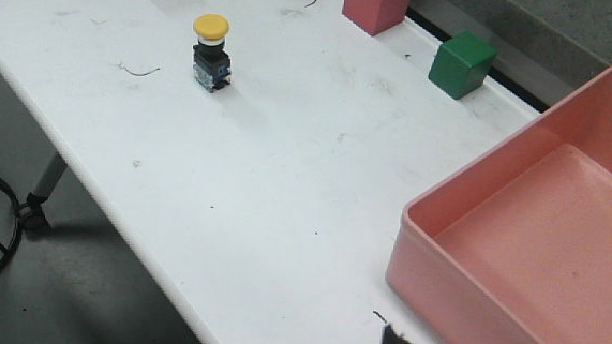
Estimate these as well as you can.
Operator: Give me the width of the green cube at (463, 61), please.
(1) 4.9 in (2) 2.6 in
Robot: (2)
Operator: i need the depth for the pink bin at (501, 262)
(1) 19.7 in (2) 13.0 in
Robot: (1)
